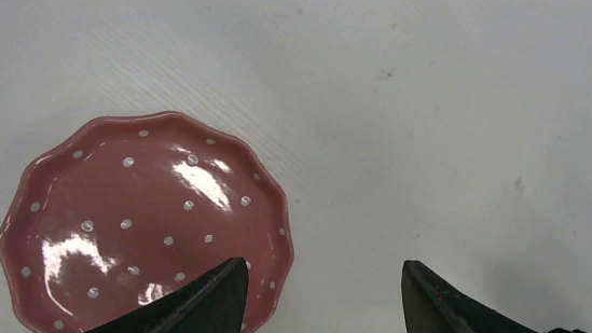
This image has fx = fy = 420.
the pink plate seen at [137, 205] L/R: Left
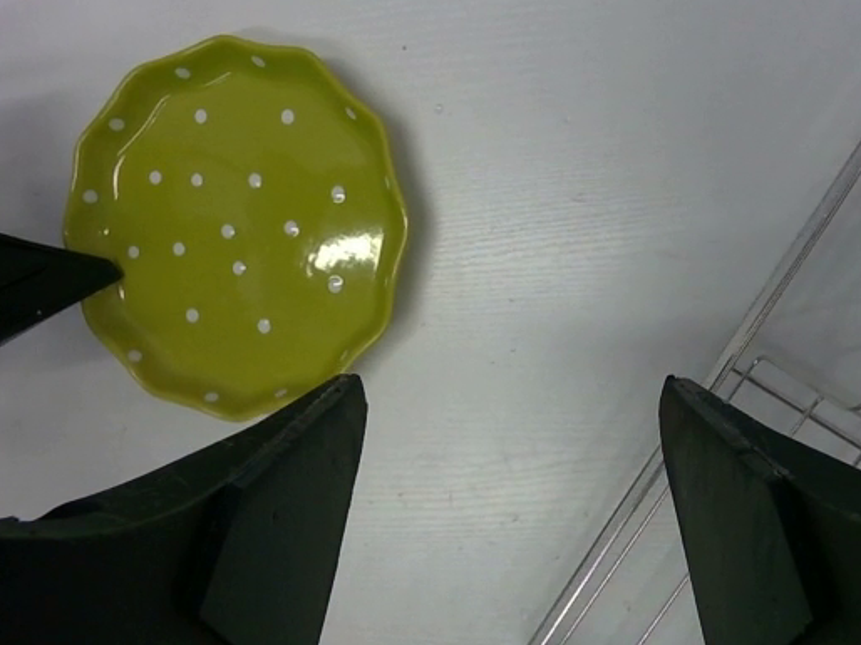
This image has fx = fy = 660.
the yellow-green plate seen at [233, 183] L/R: Left
